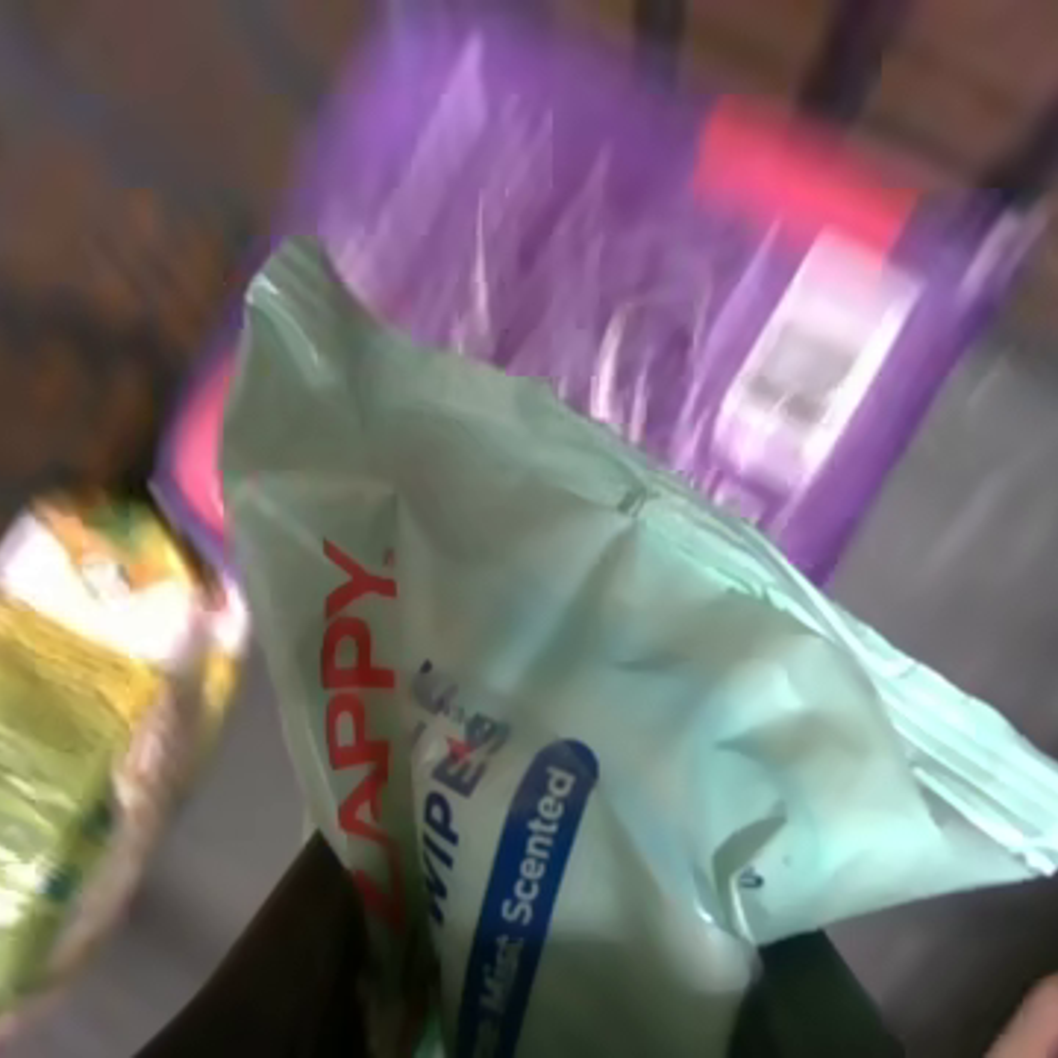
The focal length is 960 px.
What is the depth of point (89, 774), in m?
0.194
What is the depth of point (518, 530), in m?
0.082
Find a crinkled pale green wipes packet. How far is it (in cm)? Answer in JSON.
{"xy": [639, 768], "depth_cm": 7.4}
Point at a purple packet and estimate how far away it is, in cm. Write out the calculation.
Position in the image: (618, 233)
Edge pixels: (360, 62), (927, 403)
Apparent size = sqrt((927 - 360)**2 + (403 - 62)**2) = 662 px
True size ~ 11.6 cm
Distance = focal length * true size / apparent size = 960 * 11.6 / 662 = 16.8 cm
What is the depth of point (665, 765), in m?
0.074
